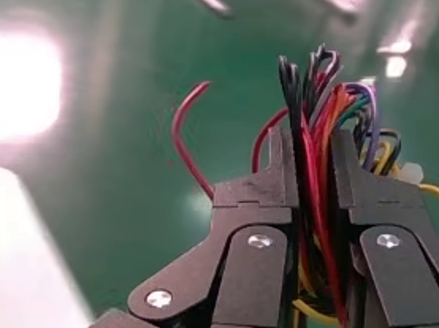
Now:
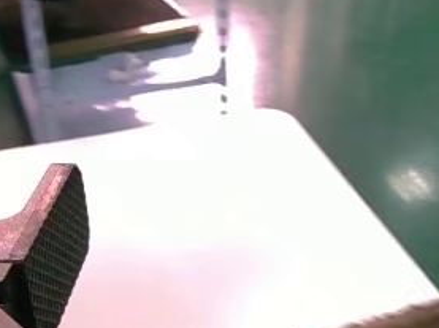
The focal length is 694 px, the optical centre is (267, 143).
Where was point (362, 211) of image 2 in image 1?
[64, 289]
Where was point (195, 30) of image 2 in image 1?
out of view
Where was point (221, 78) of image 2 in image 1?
out of view
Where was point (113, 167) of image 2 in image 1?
out of view
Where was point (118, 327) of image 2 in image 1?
out of view
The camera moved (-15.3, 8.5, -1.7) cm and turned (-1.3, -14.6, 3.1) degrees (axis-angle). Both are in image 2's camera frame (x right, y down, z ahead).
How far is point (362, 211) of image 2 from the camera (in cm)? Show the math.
Match in image 1: (64, 289)
Lens distortion: small
Without the rotation = (64, 289) rotated by (1.3, 14.6, -3.1) degrees = (254, 273)
Parallax in x = 254 - 362 = -108 px
Pixels from centre = 254 - 267 = -13 px
Depth = (focal length · move right - pixels from centre · move ahead) / parallax = (694 · (-15.3) - (-13) · (-1.7)) / (-108) = (-10618.2 - 22.1) / (-108) = -10640.3 / (-108) = 98.5 cm
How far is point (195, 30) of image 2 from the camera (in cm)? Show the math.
Match in image 1: out of view, so can't triangulate
Depth by eye ≈ 196.8 cm
